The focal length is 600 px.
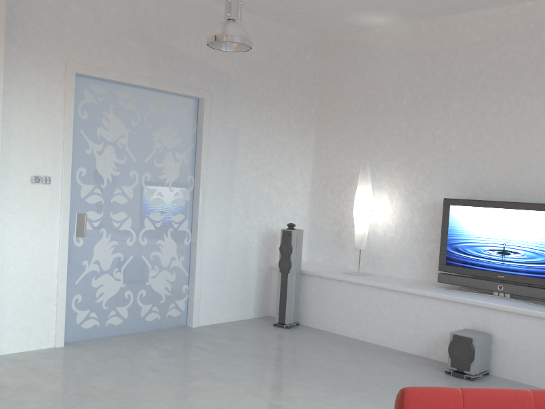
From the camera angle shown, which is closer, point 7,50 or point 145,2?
point 7,50

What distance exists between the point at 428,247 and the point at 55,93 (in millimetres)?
4024

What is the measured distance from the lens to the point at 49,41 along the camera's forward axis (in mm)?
5313

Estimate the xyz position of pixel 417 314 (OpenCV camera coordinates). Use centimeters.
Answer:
(143, 109, 587)

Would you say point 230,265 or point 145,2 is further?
point 230,265

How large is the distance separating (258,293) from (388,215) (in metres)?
1.81

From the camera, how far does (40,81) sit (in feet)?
17.3

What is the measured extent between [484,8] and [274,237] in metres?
3.43

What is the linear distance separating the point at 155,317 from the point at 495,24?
4.59 m

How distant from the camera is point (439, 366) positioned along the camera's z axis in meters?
5.48

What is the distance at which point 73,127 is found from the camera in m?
5.60

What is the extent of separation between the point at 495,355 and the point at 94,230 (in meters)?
3.89

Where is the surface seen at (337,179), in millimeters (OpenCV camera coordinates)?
(811, -309, 7426)

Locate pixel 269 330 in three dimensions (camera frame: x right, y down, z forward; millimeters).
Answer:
(-33, 1387, 6574)

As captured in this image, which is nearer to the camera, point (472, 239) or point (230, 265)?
point (472, 239)

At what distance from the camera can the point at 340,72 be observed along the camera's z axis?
7.45 meters

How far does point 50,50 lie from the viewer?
5.33 meters

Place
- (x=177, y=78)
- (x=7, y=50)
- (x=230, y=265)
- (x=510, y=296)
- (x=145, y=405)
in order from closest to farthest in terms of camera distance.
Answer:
(x=145, y=405) < (x=7, y=50) < (x=510, y=296) < (x=177, y=78) < (x=230, y=265)

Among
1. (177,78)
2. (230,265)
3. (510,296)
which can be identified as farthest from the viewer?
(230,265)

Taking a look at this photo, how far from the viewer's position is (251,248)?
7.09m

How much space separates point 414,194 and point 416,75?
1315 millimetres

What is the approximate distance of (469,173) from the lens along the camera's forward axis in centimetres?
616

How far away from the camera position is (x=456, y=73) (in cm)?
631
